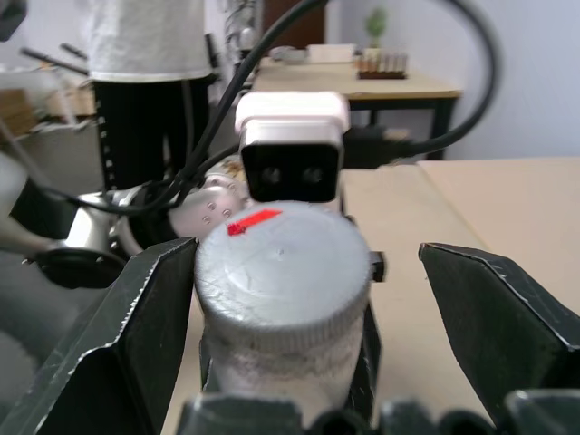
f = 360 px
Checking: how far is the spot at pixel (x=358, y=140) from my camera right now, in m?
Around 0.154 metres.
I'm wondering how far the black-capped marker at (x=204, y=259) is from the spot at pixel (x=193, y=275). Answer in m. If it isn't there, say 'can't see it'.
can't see it
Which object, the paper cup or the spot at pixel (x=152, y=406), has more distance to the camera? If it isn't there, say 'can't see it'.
can't see it
